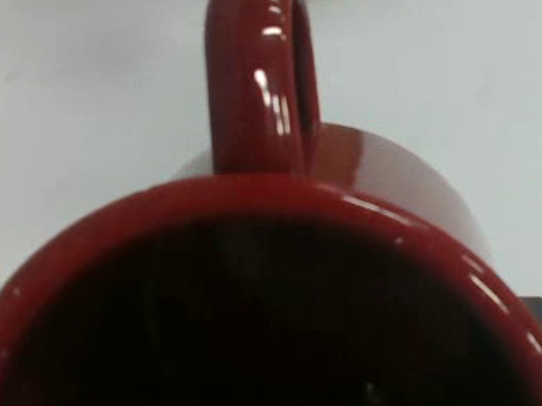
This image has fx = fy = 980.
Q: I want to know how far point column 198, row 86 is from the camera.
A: Approximately 478 mm.
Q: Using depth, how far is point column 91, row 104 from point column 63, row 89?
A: Approximately 16 mm.
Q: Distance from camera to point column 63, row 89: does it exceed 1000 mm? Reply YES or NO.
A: NO.
